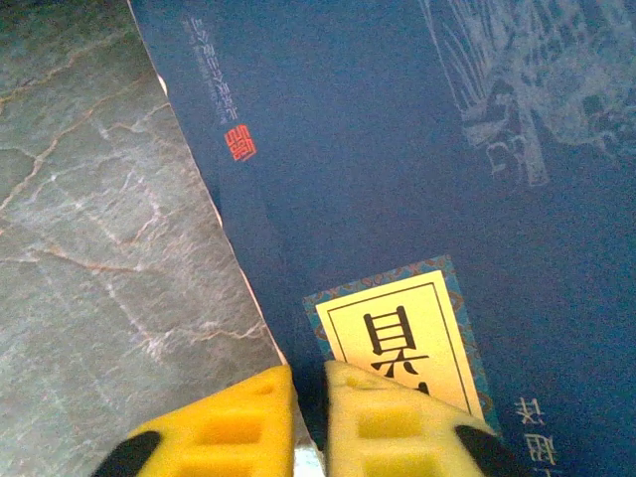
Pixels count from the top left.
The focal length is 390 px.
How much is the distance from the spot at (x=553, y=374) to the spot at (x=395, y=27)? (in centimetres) 7.8
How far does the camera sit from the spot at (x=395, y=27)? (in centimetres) 8.1
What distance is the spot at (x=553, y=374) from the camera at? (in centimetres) 7.8
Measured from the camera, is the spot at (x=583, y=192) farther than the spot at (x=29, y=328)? No.
